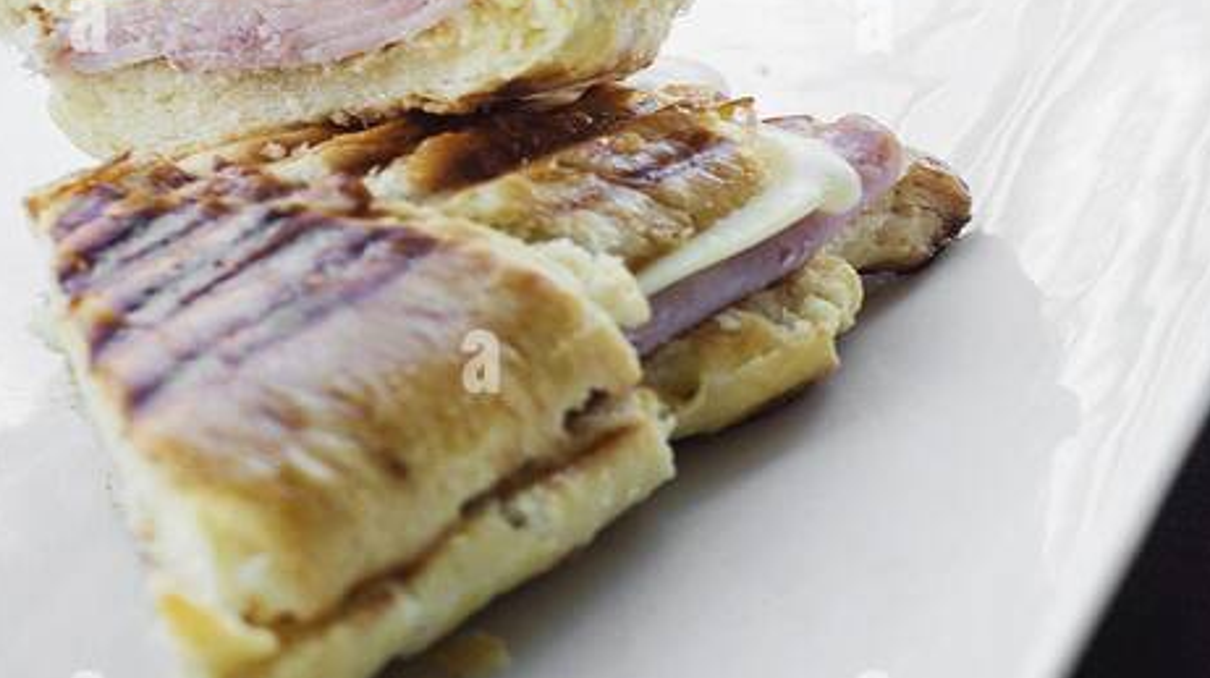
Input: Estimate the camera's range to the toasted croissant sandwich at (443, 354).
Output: 17.4 in.
